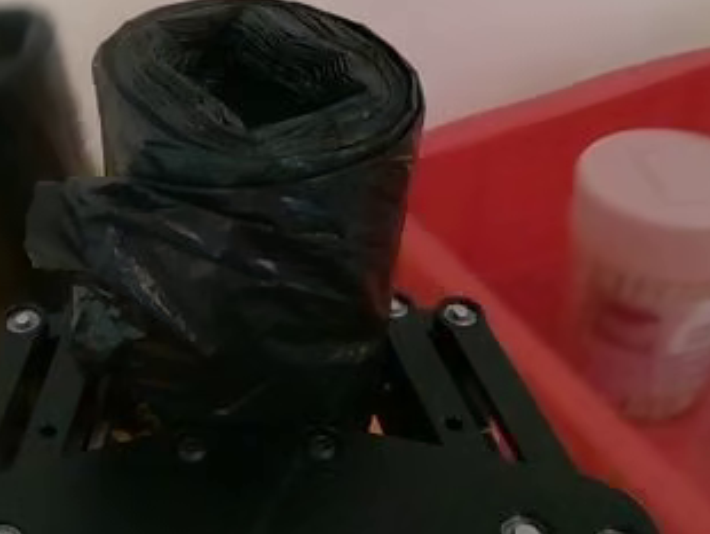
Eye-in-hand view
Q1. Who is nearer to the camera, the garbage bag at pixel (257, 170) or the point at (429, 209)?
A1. Going with the garbage bag at pixel (257, 170).

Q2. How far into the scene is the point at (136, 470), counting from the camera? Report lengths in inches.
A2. It's about 4.5 inches away.

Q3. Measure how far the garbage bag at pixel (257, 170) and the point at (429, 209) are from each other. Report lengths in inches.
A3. Roughly 9.3 inches.

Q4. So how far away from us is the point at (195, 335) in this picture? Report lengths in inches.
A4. It's about 4.7 inches away.

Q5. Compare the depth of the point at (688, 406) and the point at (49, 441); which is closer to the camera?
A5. The point at (49, 441) is in front.

